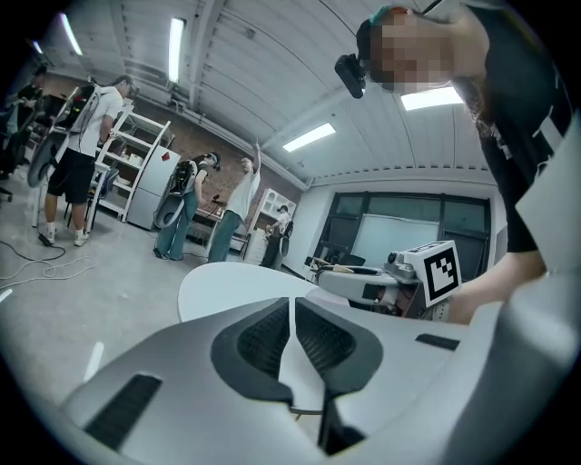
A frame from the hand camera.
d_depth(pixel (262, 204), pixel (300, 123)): 1.27 metres
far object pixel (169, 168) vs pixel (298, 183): pixel (298, 183)
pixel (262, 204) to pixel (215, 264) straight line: 3.20 metres
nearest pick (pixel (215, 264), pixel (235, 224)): pixel (215, 264)
